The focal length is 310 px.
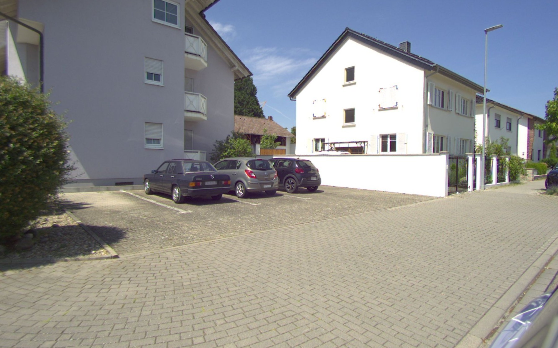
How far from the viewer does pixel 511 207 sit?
10.3m

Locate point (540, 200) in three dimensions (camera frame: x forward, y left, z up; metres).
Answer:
(12.52, -10.30, -0.99)

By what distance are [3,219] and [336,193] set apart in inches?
438

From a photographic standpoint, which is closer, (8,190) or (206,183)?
(8,190)

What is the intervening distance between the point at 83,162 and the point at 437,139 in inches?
764

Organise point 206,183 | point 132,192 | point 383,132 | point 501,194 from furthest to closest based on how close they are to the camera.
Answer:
point 383,132, point 501,194, point 132,192, point 206,183

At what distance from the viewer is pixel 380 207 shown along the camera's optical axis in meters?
9.73

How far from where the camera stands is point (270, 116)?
41477mm

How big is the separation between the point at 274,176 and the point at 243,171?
1242 millimetres

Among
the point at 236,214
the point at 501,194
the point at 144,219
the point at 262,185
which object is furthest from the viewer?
the point at 501,194

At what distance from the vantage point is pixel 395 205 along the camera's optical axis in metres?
10.3

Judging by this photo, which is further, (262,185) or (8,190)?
(262,185)

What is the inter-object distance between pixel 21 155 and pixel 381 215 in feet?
25.4

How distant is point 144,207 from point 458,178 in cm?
1645

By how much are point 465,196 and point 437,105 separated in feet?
27.0

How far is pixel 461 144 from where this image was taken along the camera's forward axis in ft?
71.3

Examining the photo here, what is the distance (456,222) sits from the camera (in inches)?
305

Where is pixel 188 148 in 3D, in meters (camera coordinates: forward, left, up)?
(17.48, 5.17, 1.40)

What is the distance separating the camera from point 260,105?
73376 mm

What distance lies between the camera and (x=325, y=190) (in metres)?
14.3

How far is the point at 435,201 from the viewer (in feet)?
37.0

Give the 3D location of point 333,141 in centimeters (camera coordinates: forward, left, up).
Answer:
(2296, -397, 235)

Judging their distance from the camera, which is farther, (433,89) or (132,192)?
(433,89)
